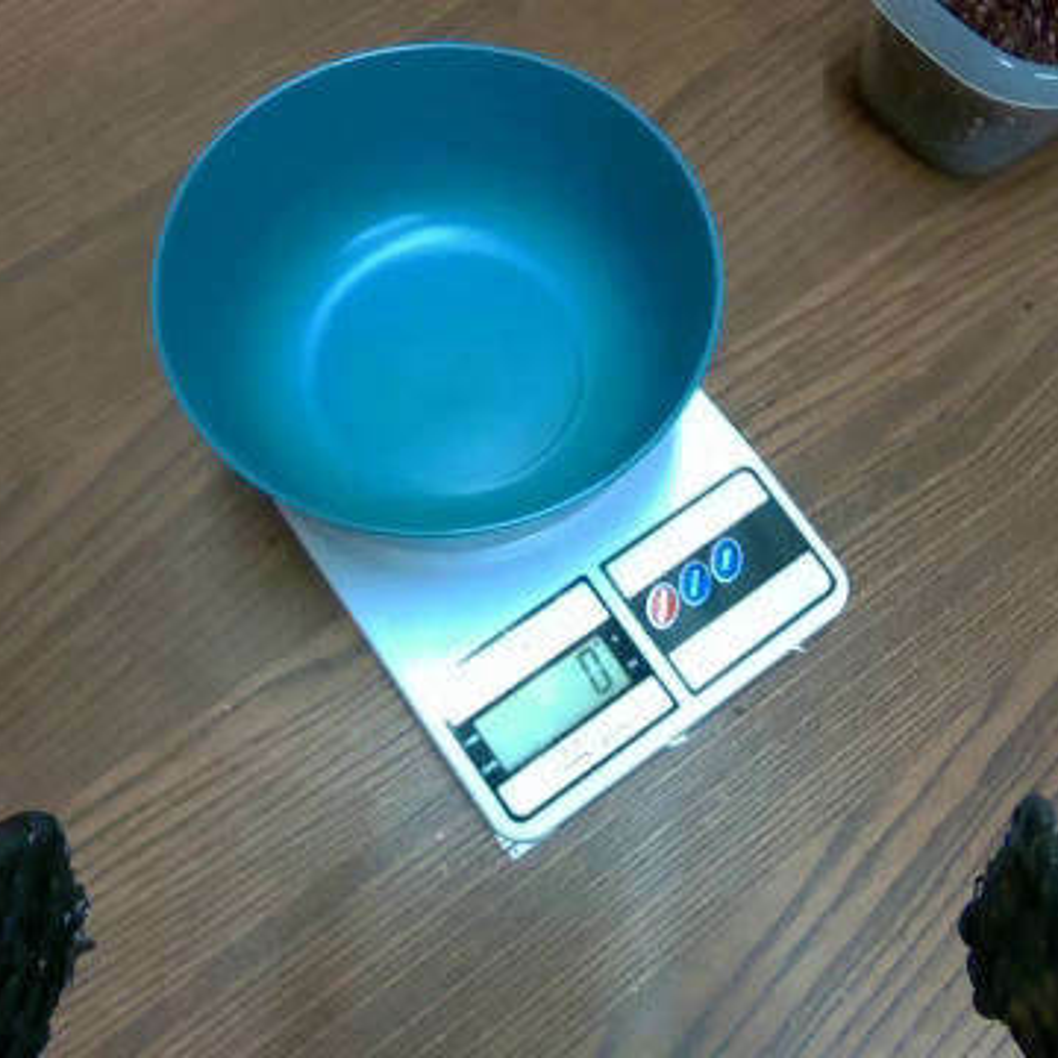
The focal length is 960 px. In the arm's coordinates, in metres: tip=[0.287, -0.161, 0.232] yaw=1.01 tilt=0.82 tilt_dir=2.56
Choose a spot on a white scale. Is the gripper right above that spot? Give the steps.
White scale: at (571, 636)
Spot straight below the gripper: (524, 889)
Gap right in the image ≈ 0.015 m
Gap up in the image ≈ 0.081 m
Image right, in the arm's axes = (cos(yaw), sin(yaw)) = (cos(1.01), sin(1.01)) = (0.532, 0.847)
Image up, in the arm's axes = (-sin(yaw), cos(yaw)) = (-0.847, 0.532)
Move = gap right × image right + gap up × image up = 0.015 × (0.532, 0.847) + 0.081 × (-0.847, 0.532) = (-0.061, 0.056) m
Goal = tip + move = (0.287, -0.161) + (-0.061, 0.056) = (0.226, -0.105) m
Length of the move = √((-0.061)² + 0.056²) = 0.083 m
Lined up (within 0.02 m)? 0.083 ≥ 0.02, so no
